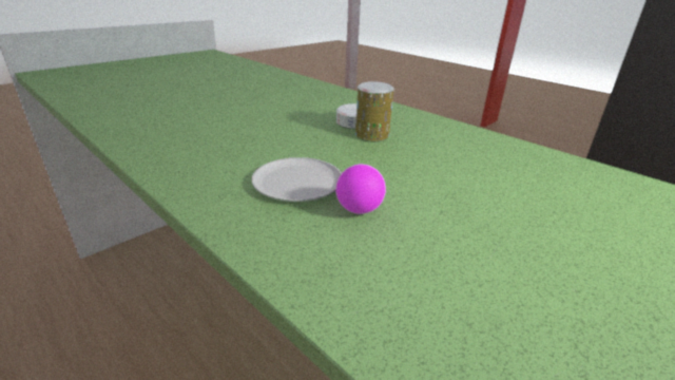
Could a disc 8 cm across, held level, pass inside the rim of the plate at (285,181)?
yes

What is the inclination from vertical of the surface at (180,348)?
90 degrees

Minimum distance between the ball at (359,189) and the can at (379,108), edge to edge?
23 cm

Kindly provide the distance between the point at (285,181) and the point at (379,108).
26 cm

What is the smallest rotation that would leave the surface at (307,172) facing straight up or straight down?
0 degrees

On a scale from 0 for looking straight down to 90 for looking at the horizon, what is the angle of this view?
60 degrees

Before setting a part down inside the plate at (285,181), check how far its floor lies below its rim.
1 cm

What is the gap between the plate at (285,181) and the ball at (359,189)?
2 cm

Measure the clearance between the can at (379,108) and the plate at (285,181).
15 cm

